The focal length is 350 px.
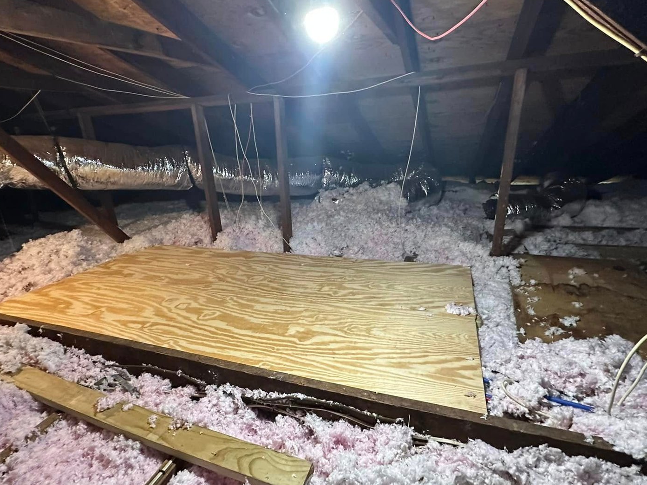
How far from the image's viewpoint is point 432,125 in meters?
3.04

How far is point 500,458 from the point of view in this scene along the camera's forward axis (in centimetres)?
98

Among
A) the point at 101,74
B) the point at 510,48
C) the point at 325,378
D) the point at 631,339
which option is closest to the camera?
the point at 325,378

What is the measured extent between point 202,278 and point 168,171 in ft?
4.97

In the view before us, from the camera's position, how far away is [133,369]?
1.40 m

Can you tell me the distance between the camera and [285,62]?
7.76 ft

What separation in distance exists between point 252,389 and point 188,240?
2.01 m

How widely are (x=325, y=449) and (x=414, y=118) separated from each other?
263cm

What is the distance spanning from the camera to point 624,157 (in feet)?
10.1

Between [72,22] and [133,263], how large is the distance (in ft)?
4.45

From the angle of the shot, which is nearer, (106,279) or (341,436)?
(341,436)

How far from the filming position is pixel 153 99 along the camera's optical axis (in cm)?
281

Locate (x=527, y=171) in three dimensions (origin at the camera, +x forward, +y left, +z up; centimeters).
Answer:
(373, -210, 72)

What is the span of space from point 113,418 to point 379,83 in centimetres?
229

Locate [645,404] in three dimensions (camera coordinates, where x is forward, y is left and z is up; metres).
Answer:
(1.09, -0.97, -0.49)

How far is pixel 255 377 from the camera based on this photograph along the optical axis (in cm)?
122

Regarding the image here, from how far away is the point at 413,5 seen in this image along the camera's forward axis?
1.75 m

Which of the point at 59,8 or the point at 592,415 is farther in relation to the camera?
the point at 59,8

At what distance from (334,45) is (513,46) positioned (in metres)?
0.97

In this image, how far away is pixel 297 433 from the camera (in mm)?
1095

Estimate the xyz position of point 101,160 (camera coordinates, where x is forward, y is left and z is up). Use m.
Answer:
(2.72, 1.81, 0.66)

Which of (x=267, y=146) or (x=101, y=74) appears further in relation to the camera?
(x=267, y=146)

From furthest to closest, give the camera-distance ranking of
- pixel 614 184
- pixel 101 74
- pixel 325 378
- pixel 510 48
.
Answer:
pixel 614 184 → pixel 101 74 → pixel 510 48 → pixel 325 378
